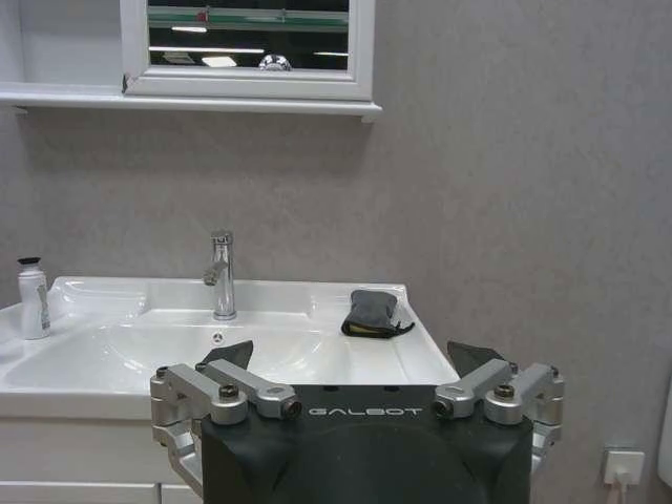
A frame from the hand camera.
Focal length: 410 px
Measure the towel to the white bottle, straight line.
About 617 mm
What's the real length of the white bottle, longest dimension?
About 148 mm
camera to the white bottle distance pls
About 725 mm
